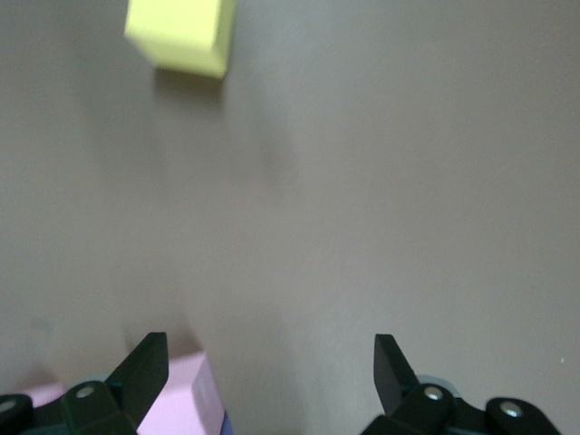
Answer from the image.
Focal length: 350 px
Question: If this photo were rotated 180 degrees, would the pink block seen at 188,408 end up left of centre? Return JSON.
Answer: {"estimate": "no"}

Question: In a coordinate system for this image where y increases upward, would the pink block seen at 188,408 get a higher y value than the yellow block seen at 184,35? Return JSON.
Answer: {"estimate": "no"}

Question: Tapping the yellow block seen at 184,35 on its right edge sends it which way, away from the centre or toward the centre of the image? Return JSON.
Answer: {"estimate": "away from the centre"}

